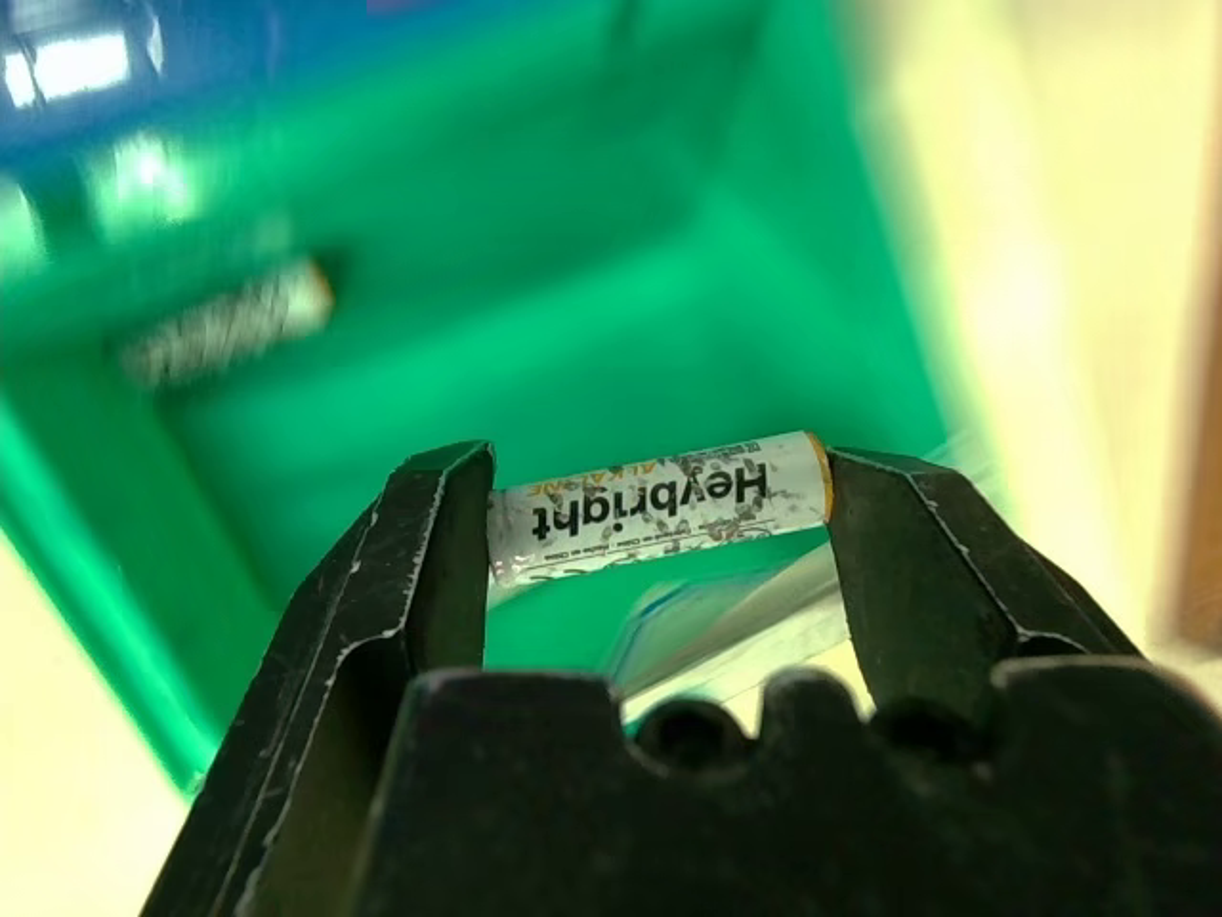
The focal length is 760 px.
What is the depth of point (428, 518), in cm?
7.5
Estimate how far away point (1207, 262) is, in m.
0.224
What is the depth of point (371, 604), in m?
0.064
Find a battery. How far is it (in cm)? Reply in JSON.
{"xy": [757, 488], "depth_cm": 10.6}
